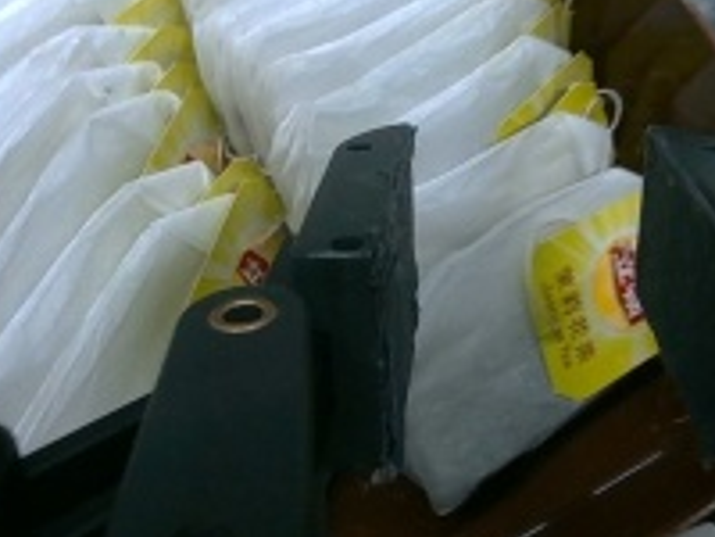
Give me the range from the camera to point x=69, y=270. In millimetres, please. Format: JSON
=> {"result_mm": 109}
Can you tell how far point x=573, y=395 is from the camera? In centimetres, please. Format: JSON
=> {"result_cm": 12.2}
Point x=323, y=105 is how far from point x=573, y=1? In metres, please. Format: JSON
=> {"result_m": 0.054}
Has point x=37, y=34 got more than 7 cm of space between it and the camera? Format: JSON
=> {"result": true}
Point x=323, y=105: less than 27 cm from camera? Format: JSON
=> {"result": true}
